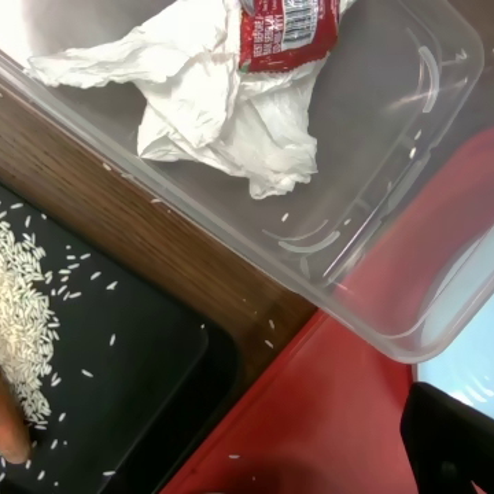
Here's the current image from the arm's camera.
Of right or left, which half of the picture lacks the part of the black tray near [148, 371]?
=> Right
Suppose the black tray near [148, 371] and a cup placed at the exact middle of the image trade positions. Which way does the black tray near [148, 371] travel, left or right?
=> Right
